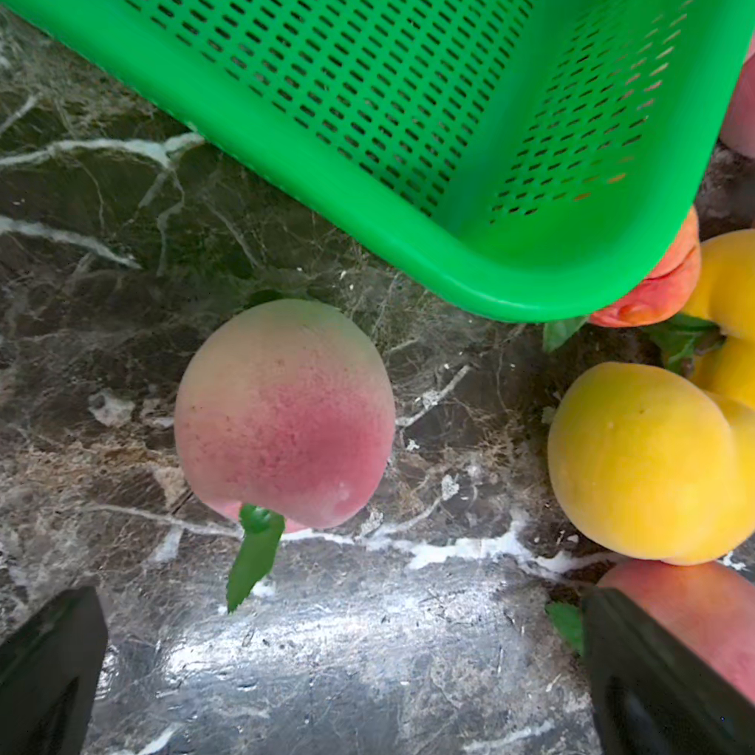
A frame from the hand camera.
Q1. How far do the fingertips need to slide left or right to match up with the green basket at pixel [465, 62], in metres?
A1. Probably 0.063 metres right.

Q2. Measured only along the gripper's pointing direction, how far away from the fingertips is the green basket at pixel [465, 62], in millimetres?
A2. About 214 millimetres along the axis.

